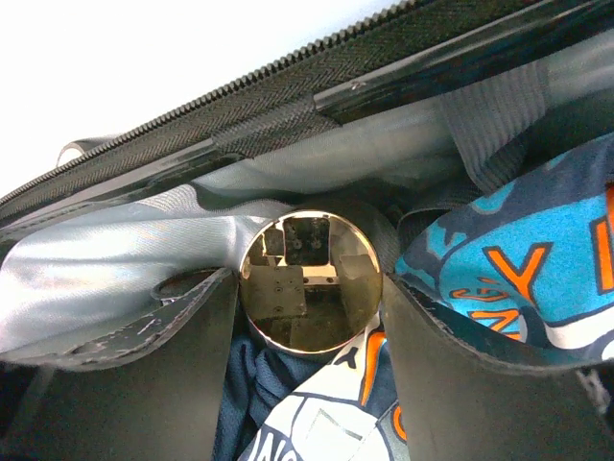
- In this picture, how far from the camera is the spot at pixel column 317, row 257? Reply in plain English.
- Roughly 13.5 cm.
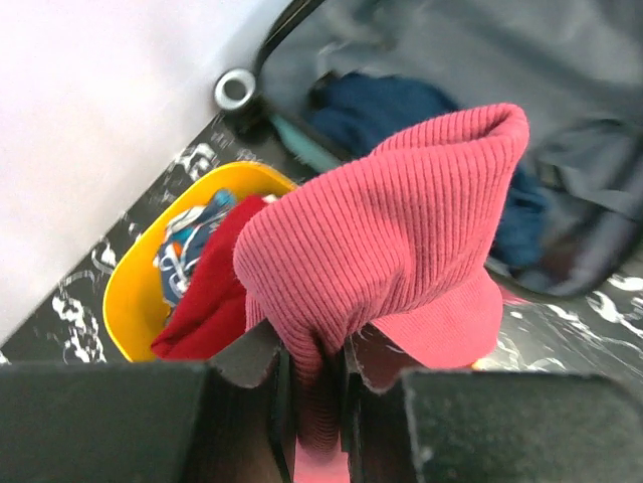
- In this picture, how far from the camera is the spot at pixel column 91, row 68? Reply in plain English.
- Roughly 33.4 cm.
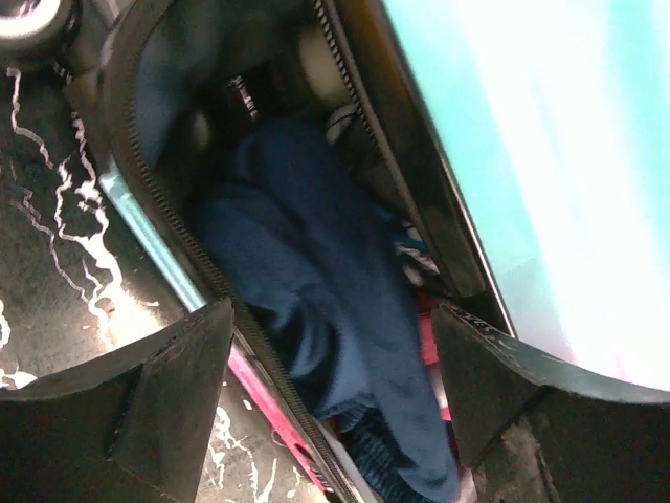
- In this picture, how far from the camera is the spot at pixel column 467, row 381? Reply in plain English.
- Roughly 11.1 cm.
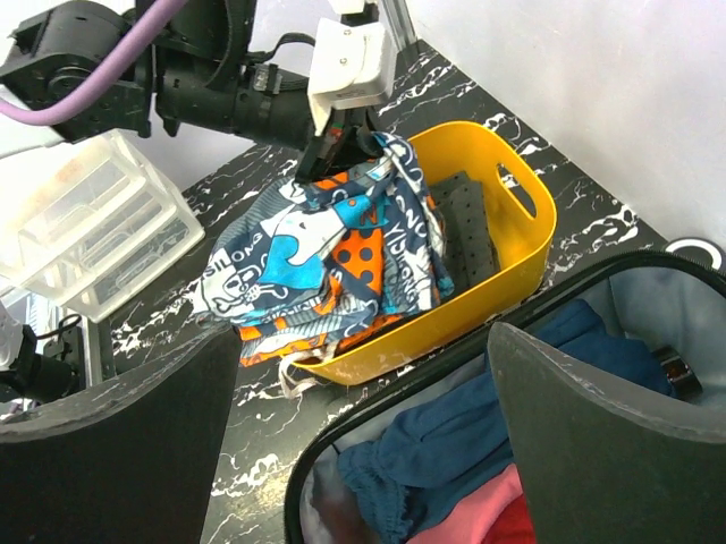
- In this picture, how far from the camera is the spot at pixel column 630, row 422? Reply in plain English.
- Roughly 6.9 cm.
